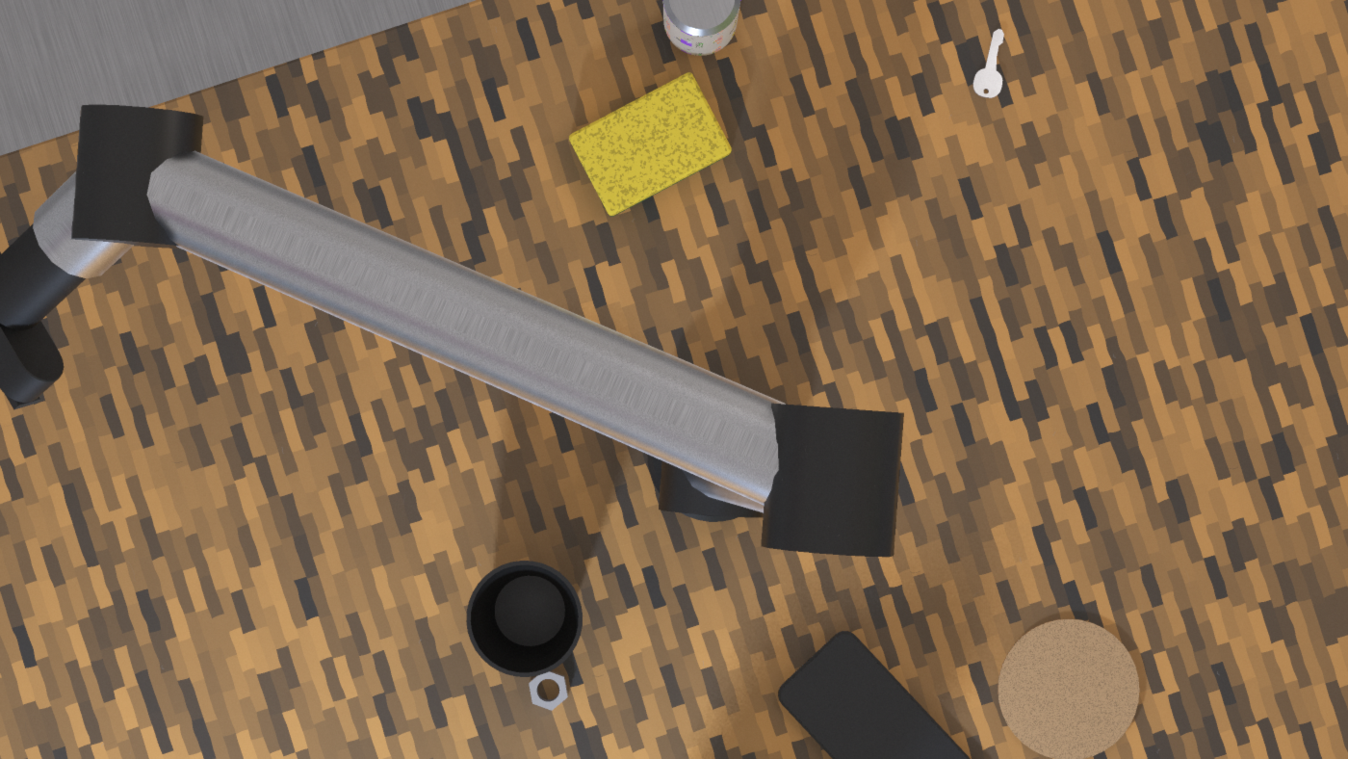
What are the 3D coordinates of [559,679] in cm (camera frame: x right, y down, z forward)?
(-8.2, 21.5, 228.6)

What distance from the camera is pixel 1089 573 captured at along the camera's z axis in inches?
90.56

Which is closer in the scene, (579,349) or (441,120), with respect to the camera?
(579,349)

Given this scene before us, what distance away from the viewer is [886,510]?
1.736 meters

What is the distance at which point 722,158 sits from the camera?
7.536ft

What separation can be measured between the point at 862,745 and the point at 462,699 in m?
0.290

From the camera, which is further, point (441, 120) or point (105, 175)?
point (441, 120)

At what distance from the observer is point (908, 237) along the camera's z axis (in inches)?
90.61

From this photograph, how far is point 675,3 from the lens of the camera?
85.36 inches

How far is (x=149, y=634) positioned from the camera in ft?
7.546

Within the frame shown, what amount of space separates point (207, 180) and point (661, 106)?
496 millimetres

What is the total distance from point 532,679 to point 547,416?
0.621 ft

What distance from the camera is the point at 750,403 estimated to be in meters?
1.757

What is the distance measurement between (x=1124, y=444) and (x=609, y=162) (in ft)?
1.387

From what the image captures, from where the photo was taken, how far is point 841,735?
90.21 inches

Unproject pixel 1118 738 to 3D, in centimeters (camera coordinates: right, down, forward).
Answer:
(32.0, 25.8, 229.5)
